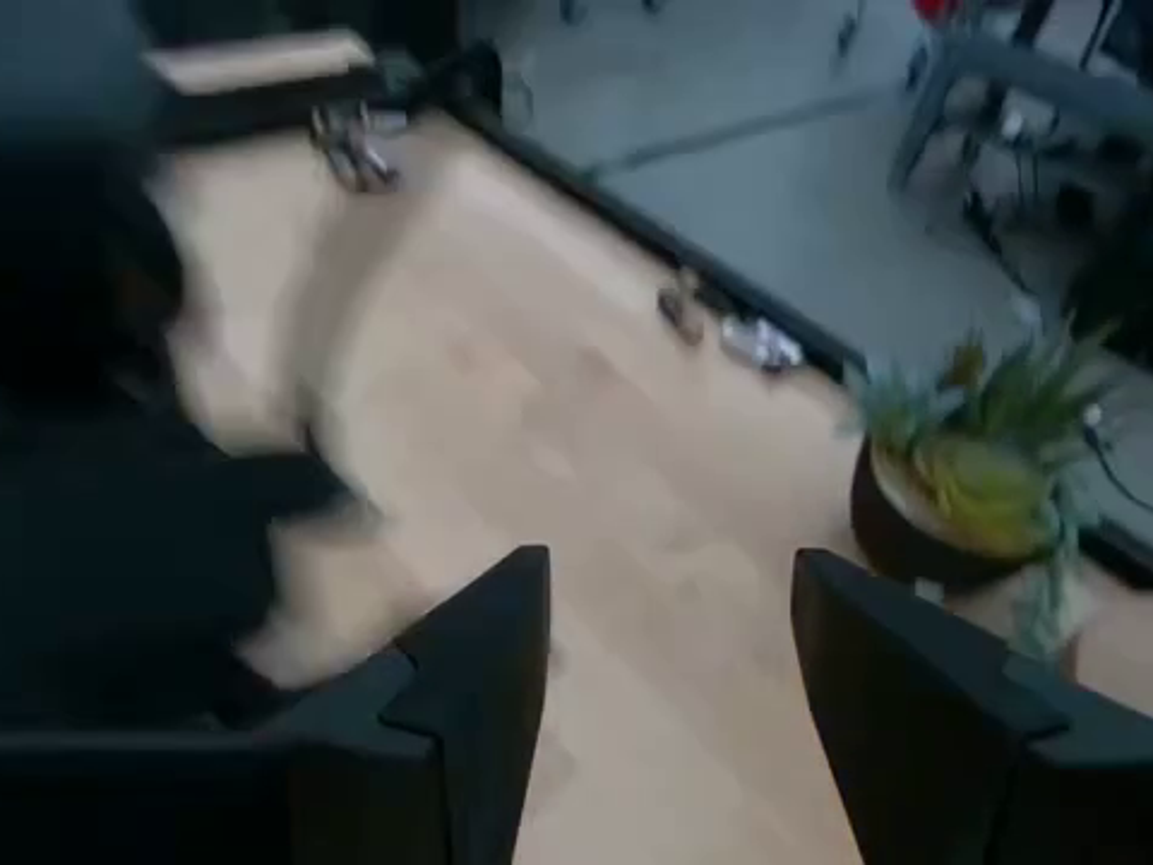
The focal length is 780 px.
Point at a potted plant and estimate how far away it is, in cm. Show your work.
Pixel: (969, 512)
Edges: (855, 473), (1082, 499)
Apparent size = sqrt((1082 - 855)**2 + (499 - 473)**2) = 228 px
Actual size ~ 10.7 cm
Distance = focal length * actual size / apparent size = 780 * 10.7 / 228 = 36.6 cm
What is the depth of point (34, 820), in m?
0.035
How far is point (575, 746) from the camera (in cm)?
31.9
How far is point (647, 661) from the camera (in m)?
0.352
